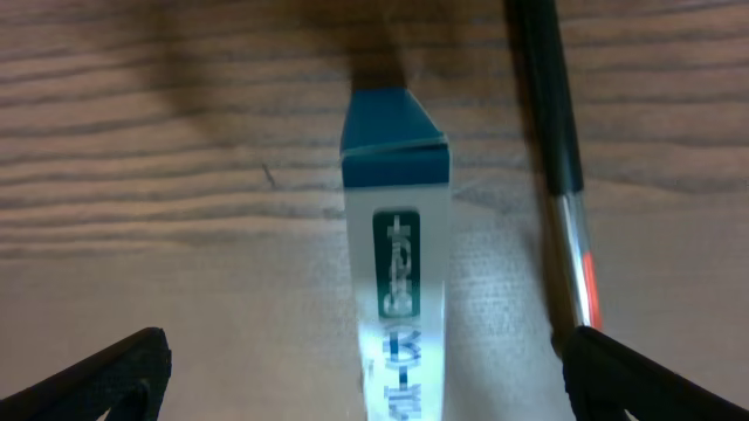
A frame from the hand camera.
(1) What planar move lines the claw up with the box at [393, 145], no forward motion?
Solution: right: 0.4 centimetres and up: 5.2 centimetres
